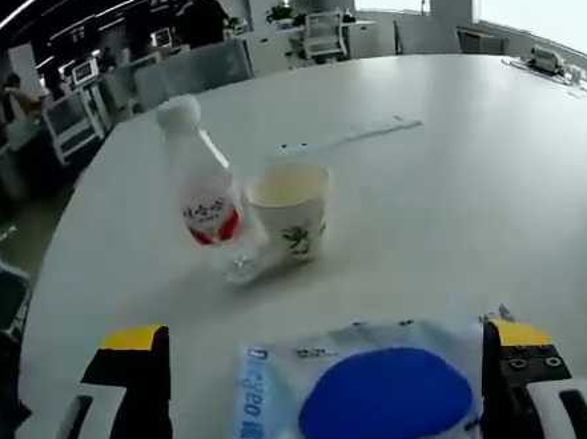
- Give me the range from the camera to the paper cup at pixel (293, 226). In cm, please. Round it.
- The depth of the paper cup at pixel (293, 226) is 24 cm.
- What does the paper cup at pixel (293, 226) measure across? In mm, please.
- A grasp on the paper cup at pixel (293, 226) requires a jaw opening of about 64 mm.
